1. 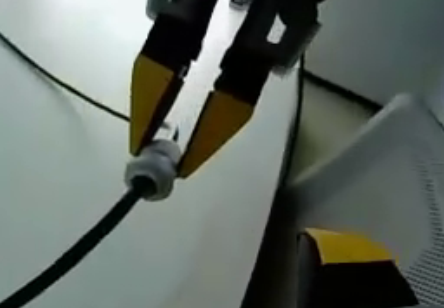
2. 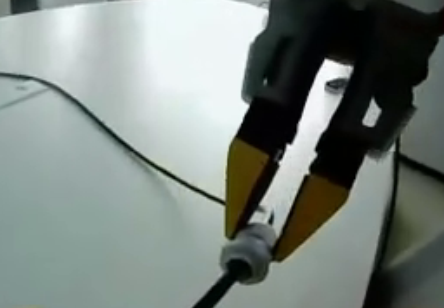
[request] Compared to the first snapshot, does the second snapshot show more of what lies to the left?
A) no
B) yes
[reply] B
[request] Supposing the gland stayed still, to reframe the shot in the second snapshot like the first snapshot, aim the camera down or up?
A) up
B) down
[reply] B
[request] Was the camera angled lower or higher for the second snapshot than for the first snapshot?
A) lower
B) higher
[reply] B
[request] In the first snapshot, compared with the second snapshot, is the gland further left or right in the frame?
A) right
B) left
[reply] B
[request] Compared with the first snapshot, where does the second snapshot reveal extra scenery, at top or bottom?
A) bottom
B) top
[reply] B
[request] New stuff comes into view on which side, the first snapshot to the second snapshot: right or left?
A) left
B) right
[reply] A
